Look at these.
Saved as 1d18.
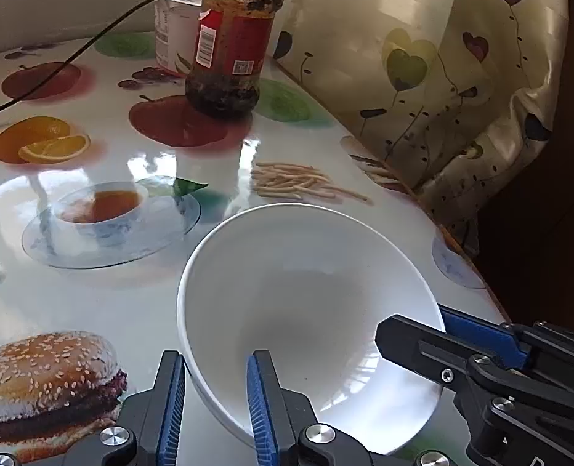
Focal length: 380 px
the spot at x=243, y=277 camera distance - 15.3cm
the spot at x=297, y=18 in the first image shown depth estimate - 42.1cm
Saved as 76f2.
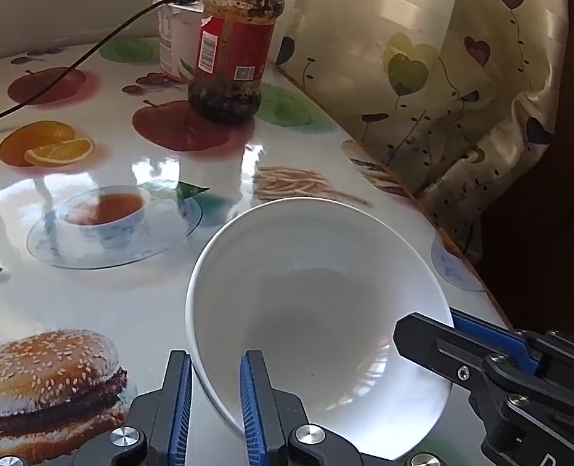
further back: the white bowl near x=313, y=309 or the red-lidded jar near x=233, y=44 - the red-lidded jar
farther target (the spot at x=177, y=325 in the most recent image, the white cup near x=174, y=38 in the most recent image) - the white cup near x=174, y=38 in the most recent image
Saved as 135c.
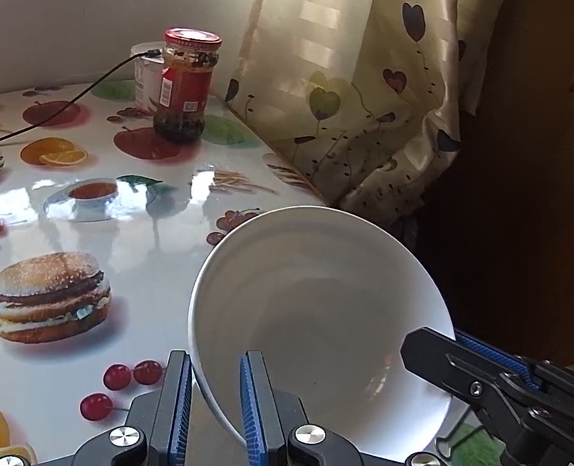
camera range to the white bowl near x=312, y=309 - 16.6cm
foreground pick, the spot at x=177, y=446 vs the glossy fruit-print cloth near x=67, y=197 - the spot at x=177, y=446
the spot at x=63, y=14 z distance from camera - 42.5cm
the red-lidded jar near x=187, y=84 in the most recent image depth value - 39.8cm
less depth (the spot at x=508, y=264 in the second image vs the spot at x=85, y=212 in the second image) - the spot at x=85, y=212 in the second image
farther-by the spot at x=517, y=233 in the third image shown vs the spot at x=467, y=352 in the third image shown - 70.4cm
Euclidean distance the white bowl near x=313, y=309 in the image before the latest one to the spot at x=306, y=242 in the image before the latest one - 2.9cm
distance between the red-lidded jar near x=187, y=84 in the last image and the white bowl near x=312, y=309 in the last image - 33.1cm
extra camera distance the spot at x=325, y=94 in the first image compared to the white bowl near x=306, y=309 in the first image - 29.0cm
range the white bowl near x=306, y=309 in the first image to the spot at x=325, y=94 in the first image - 36.1cm
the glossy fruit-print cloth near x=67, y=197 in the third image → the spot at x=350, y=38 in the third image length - 43.3cm
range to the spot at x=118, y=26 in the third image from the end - 39.0cm
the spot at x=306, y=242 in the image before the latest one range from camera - 16.6cm
